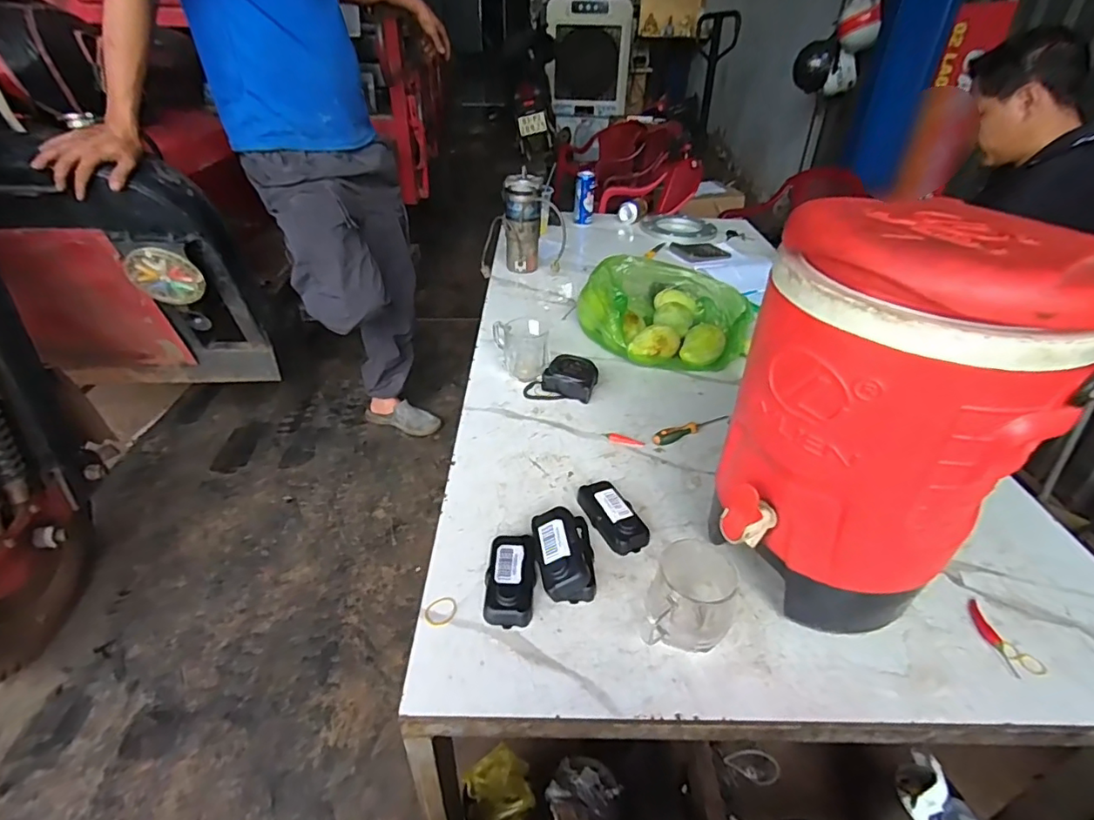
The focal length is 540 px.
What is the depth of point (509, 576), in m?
0.577
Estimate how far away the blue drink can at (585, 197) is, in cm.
168.9
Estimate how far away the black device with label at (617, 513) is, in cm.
67.3
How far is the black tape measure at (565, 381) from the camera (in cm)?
90.9
